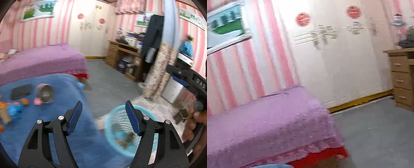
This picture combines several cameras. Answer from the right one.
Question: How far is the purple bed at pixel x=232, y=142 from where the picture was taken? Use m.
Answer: 1.1m

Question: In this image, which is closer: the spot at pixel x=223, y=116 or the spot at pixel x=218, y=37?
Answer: the spot at pixel x=223, y=116

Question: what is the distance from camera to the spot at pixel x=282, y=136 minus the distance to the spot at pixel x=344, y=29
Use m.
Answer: -1.4m

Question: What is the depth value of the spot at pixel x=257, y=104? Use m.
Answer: 2.2m

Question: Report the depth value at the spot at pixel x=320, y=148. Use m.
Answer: 1.1m

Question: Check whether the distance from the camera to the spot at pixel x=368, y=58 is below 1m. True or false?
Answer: false

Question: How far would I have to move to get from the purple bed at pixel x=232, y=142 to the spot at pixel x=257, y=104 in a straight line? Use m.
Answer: 1.1m

